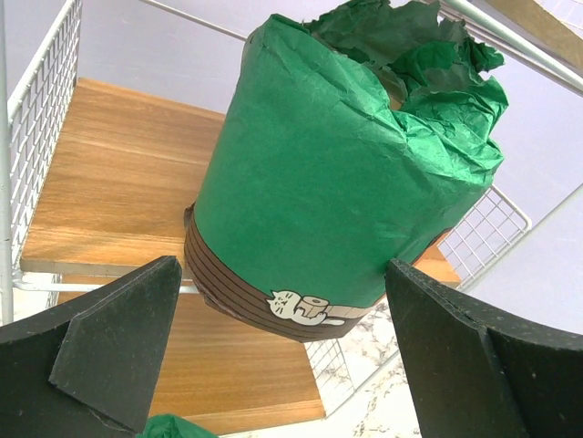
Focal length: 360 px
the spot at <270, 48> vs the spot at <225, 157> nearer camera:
the spot at <270, 48>
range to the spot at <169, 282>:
140 mm
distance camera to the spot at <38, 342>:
69 mm
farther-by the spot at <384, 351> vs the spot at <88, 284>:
378 mm
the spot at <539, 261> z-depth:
489 mm
